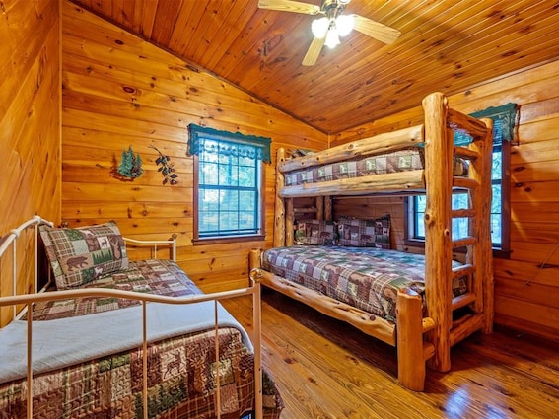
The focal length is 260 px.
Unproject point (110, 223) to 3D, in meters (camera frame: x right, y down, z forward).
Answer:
(-1.45, 0.12, 2.20)

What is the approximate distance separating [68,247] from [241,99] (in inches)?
94.0

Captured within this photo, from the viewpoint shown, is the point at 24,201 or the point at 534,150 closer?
the point at 24,201

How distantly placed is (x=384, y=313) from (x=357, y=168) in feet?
3.84

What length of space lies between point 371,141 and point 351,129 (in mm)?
1670

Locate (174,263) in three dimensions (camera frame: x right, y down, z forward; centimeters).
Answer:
(-97, 50, 239)

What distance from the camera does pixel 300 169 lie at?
2999mm

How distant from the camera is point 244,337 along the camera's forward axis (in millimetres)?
1125

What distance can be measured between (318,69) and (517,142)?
6.18 ft

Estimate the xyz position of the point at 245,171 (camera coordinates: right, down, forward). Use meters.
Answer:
(-0.43, -0.50, 3.32)

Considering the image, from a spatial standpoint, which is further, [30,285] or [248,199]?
[248,199]

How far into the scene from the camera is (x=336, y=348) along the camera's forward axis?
2.03 metres

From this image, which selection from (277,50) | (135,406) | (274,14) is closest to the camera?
(135,406)

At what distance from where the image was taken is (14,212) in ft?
4.48

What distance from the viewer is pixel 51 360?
2.71 feet

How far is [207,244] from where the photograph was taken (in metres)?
2.96

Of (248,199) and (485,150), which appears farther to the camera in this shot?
(248,199)

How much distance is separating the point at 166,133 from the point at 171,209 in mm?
804

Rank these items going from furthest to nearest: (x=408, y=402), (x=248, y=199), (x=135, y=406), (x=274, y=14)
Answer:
(x=248, y=199) > (x=274, y=14) > (x=408, y=402) > (x=135, y=406)

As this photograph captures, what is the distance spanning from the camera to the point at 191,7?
216 centimetres

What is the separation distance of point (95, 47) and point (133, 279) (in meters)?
2.22

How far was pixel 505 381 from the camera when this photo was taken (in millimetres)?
1614

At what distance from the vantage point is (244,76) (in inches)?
117
